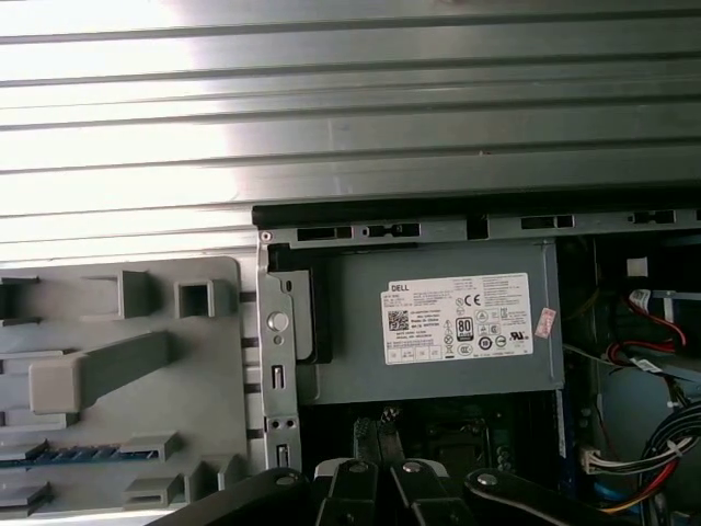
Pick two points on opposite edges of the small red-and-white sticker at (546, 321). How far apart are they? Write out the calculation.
Real size ≈ 1.5 cm
Opposite edges: (541, 337), (550, 310)
Apparent size = √((550 - 541)² + (337 - 310)²) = 28 px
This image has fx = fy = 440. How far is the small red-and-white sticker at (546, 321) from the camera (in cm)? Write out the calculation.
Depth = focal length × real size / apparent size = 440 × 1.5 / 28 = 23.6 cm
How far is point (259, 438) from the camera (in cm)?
37.5
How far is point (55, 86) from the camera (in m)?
0.381
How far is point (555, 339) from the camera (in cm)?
22.5
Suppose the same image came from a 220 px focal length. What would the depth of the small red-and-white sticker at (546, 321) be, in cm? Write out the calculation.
Depth = focal length × real size / apparent size = 220 × 1.5 / 28 = 11.8 cm
